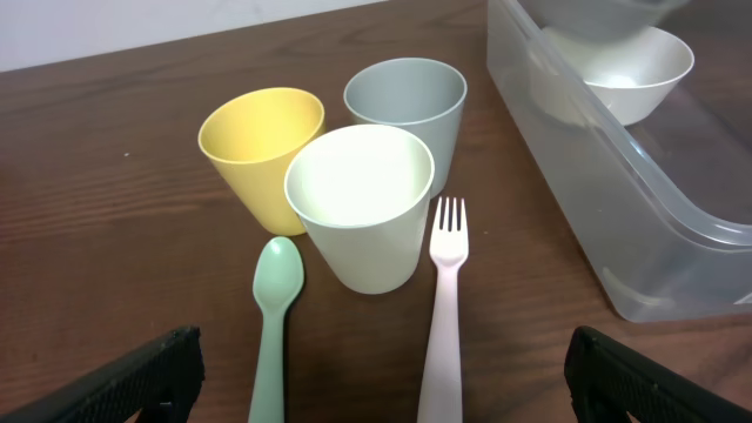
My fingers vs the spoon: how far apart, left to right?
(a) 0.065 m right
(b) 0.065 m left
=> (b)
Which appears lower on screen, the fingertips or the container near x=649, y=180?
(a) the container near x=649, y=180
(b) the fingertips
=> (b)
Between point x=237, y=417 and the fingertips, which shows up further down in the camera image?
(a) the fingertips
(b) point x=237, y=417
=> (b)
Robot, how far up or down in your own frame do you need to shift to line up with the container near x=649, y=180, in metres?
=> 0.012 m up
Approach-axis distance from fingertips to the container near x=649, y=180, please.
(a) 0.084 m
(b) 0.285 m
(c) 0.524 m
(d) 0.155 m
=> (a)
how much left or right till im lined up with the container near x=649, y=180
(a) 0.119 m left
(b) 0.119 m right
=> (b)
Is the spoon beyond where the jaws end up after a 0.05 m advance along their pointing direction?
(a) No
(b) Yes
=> (b)
